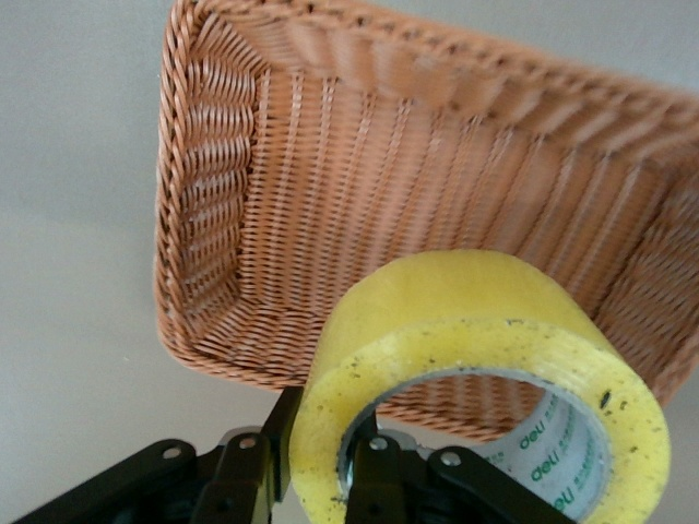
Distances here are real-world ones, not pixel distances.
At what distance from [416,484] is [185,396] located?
0.344 metres

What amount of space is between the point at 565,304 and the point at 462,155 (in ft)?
0.593

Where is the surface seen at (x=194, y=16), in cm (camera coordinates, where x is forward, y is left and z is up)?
(20.8, 7.8, 12.4)

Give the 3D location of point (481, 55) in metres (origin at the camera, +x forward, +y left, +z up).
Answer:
(0.205, -0.062, 0.103)

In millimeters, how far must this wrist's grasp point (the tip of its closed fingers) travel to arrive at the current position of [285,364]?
154

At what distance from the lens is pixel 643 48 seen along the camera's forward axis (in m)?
0.247

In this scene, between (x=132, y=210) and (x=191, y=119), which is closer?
(x=191, y=119)

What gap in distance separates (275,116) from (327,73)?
0.044 m

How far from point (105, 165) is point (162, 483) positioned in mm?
274

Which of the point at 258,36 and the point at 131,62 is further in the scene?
the point at 131,62

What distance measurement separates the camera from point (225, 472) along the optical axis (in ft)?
0.338

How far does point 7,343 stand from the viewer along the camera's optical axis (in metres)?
0.384

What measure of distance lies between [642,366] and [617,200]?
114 millimetres

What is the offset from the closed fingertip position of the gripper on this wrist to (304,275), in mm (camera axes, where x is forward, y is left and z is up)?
(163, 27, 55)

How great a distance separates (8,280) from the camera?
0.354 metres

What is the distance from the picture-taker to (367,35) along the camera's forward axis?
20.8 centimetres

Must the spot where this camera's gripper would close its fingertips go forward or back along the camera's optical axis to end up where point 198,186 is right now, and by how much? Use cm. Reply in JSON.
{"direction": "forward", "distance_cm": 10.0}

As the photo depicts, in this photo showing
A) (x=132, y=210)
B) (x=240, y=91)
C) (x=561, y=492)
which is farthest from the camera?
(x=132, y=210)

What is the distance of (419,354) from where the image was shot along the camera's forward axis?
10.4 centimetres

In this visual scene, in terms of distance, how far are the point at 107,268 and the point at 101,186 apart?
69 mm

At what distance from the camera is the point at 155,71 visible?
274 mm

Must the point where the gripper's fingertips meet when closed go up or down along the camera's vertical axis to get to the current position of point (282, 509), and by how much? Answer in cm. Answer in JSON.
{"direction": "down", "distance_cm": 20.2}

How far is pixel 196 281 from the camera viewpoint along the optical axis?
295mm

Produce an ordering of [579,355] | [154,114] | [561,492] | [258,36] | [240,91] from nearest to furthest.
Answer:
[579,355] → [561,492] → [258,36] → [240,91] → [154,114]

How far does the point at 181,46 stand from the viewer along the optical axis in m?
0.214

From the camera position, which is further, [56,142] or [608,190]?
[56,142]

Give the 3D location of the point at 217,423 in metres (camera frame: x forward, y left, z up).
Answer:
(0.408, 0.131, -0.151)
